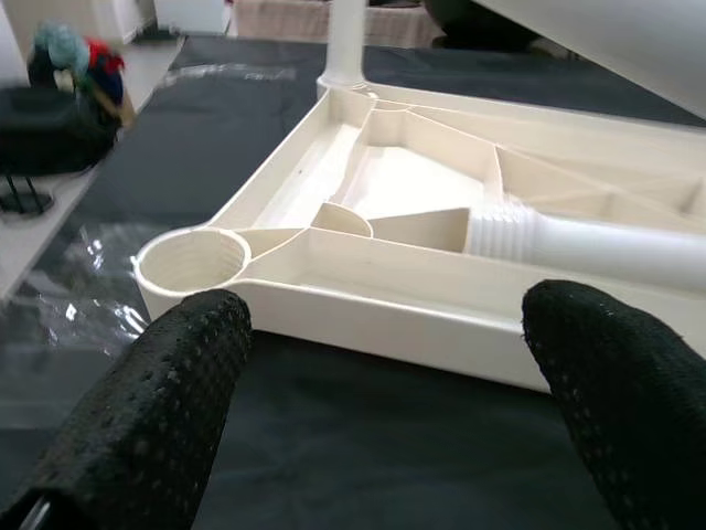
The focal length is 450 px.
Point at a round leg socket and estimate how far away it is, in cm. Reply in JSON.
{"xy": [193, 260], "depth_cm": 21.0}
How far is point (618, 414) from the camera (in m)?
0.069
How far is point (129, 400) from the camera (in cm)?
6.0
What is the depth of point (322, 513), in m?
0.151
